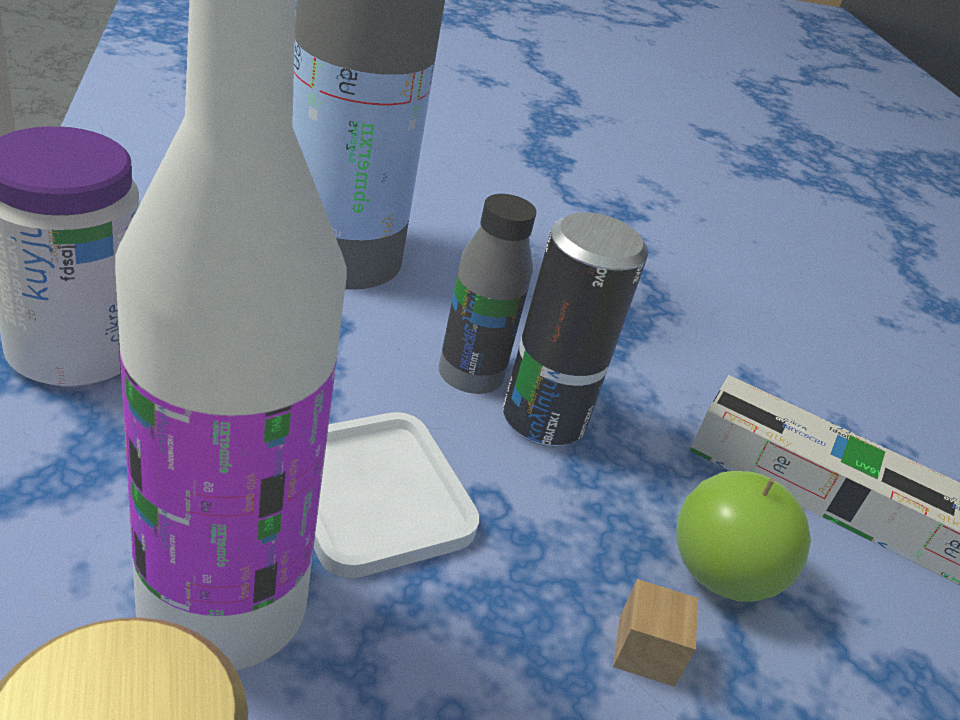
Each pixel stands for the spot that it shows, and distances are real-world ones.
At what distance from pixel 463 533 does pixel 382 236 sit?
0.23 meters

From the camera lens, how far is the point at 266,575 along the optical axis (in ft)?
1.22

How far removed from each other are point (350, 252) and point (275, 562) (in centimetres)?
29.6

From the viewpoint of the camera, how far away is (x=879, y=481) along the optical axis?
53.1 cm

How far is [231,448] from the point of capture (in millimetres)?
319

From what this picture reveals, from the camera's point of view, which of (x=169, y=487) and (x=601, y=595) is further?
(x=601, y=595)

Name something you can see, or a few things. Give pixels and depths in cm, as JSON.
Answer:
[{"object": "tray", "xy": [388, 498], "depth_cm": 49.3}, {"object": "jar", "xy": [62, 252], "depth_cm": 45.8}]

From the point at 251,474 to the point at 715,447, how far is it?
324mm

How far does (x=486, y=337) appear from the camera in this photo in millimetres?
552

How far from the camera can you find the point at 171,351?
294 millimetres

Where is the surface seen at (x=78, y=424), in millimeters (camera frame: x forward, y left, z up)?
(496, 215, -34)

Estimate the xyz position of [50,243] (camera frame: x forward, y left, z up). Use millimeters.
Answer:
(453, 210, 57)

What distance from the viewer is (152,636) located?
0.935ft

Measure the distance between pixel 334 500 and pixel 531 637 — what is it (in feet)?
0.41

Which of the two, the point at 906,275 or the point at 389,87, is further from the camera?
the point at 906,275

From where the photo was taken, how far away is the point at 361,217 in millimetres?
607

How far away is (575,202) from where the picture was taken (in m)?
0.81

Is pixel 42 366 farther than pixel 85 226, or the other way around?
pixel 42 366
